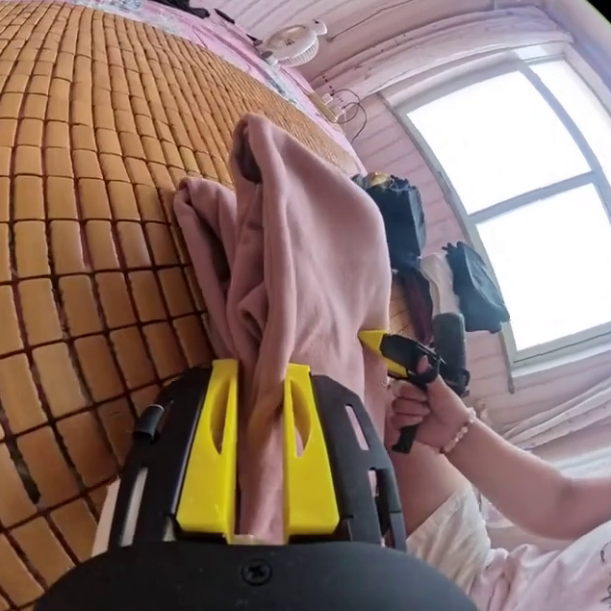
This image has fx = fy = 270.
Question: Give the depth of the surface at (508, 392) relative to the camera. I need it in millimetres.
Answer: approximately 1980 millimetres

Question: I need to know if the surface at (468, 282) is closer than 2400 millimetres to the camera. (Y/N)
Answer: Y

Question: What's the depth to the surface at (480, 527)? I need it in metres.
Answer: approximately 0.348 metres

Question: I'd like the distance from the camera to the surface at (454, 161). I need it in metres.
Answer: approximately 2.262 metres

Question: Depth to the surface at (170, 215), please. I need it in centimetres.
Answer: approximately 26.4 centimetres

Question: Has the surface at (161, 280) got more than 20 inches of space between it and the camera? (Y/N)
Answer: N

